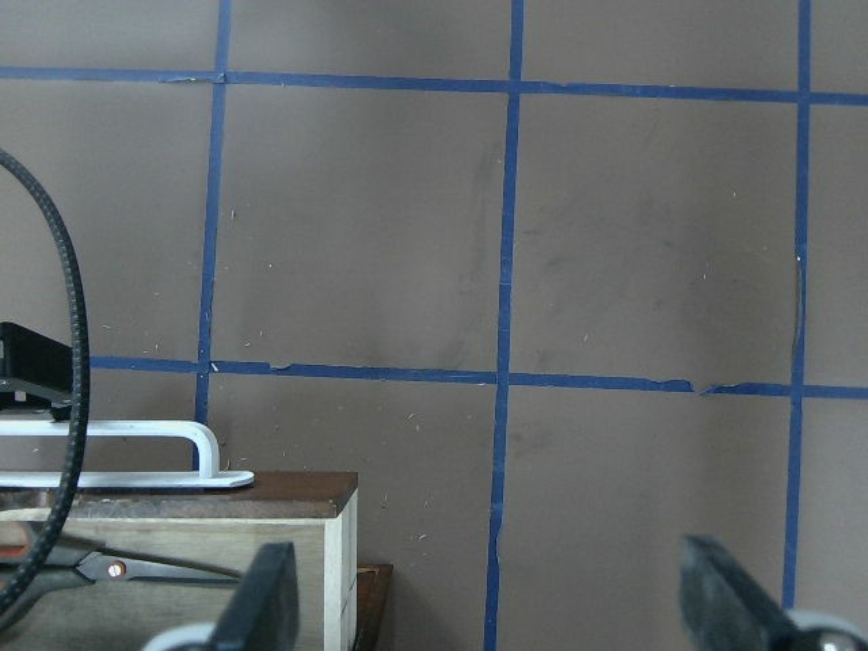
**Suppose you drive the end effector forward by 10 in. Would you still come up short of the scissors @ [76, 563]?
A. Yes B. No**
B

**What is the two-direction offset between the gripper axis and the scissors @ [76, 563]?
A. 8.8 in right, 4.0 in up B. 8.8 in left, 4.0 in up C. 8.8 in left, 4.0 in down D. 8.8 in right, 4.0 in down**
C

